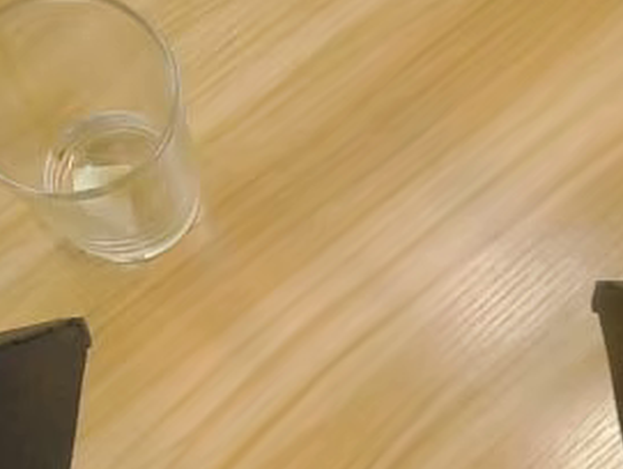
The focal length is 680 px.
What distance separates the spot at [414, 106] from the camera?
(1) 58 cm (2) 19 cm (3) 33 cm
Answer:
(3) 33 cm
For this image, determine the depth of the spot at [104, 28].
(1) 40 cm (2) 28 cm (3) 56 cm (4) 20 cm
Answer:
(2) 28 cm
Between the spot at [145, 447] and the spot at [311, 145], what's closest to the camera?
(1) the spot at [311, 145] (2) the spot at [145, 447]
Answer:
(2) the spot at [145, 447]
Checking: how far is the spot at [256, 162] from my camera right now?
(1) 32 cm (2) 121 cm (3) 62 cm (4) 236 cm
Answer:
(1) 32 cm
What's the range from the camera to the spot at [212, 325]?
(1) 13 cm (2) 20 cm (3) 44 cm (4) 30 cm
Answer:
(4) 30 cm
